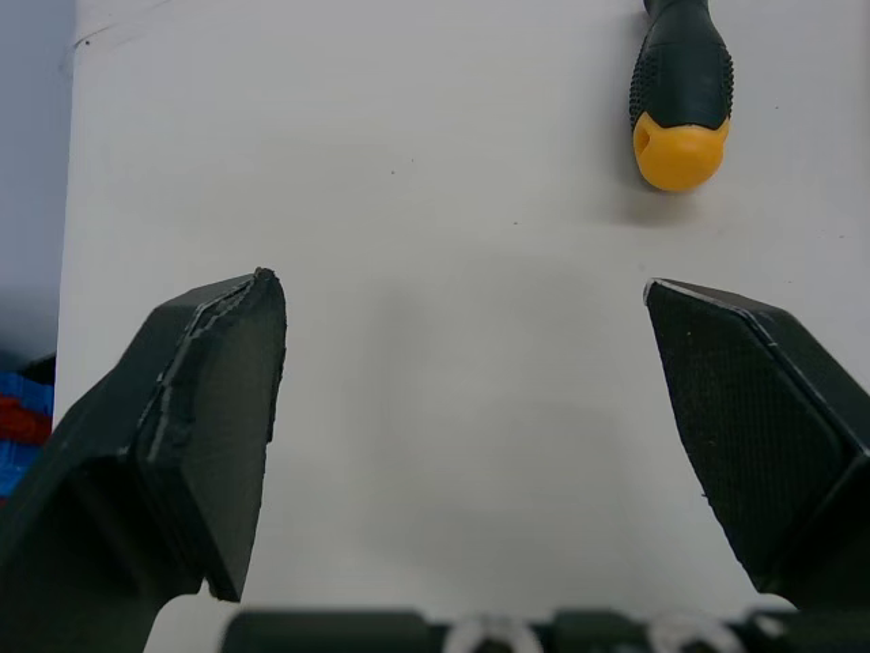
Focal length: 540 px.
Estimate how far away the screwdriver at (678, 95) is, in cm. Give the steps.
Real size ≈ 2.8 cm
Endpoints: (630, 95), (732, 95)
Size in pixels = 732 − 630 = 102 px
Distance from the camera = focal length × real size ÷ size in pixels = 540 × 2.8 ÷ 102 = 14.8 cm
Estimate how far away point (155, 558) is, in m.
0.061
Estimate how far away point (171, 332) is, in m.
0.067
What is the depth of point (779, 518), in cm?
6.5
